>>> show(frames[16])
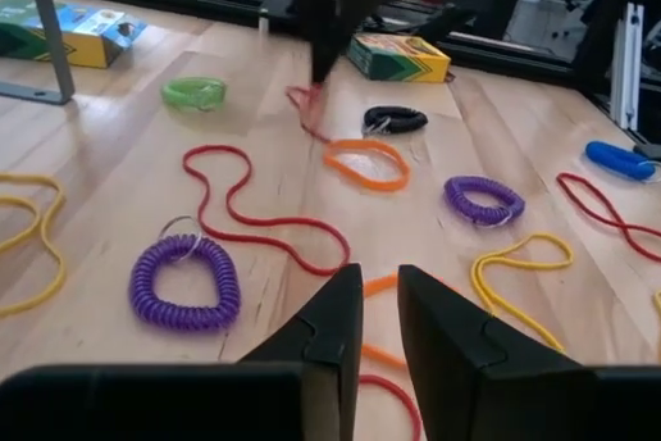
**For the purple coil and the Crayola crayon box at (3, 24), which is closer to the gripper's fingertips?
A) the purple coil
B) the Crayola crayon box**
A

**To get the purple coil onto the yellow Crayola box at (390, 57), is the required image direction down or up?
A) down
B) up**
B

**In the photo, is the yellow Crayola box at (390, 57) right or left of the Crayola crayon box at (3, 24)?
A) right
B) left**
A

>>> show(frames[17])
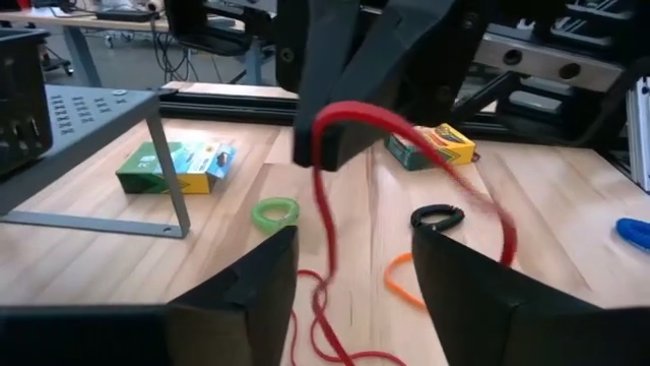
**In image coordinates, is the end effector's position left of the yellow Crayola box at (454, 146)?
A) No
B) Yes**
B

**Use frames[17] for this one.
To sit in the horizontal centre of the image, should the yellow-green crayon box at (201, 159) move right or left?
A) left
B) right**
B

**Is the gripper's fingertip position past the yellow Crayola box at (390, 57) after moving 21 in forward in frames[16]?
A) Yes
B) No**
A

